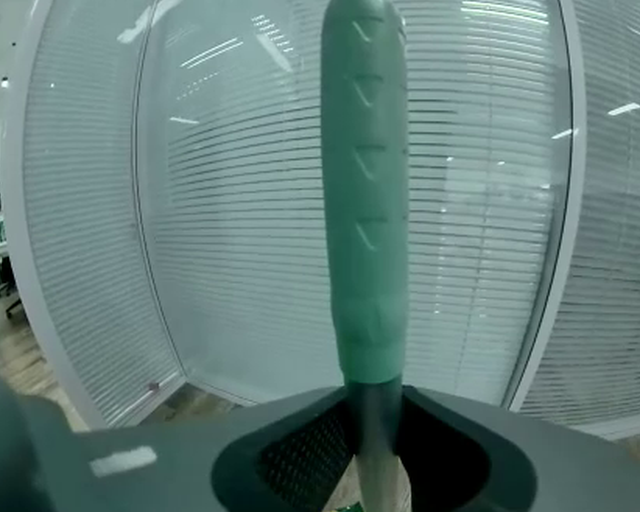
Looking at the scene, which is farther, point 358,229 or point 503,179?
point 503,179

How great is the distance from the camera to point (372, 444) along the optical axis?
0.264 feet

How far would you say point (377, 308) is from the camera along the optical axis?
67 millimetres

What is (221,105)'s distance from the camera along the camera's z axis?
0.622 metres

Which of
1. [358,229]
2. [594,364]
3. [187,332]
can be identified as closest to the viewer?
[358,229]

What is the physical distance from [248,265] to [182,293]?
0.351m

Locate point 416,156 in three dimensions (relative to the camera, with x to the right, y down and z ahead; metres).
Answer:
(0.193, -0.216, 0.451)

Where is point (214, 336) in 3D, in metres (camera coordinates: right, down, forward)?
(-0.391, 0.280, 0.822)

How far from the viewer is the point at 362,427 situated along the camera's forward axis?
0.263 ft

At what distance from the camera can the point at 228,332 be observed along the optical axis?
784 mm

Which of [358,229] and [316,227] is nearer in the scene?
[358,229]

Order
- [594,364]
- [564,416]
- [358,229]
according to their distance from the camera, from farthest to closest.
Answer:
1. [564,416]
2. [594,364]
3. [358,229]

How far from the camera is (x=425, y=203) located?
0.462 metres

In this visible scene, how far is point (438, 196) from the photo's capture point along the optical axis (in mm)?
449

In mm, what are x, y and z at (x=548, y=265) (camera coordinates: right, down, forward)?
(491, 9, 358)

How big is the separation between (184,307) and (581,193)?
1.222 meters

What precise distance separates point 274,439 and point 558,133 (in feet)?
2.123

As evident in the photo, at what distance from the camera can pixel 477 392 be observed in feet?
1.594

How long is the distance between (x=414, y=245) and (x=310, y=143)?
0.338 meters

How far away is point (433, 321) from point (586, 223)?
429 millimetres

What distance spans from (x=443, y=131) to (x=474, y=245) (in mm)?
254

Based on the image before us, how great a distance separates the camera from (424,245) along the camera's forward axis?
1.576 ft

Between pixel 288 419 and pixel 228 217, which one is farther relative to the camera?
pixel 228 217
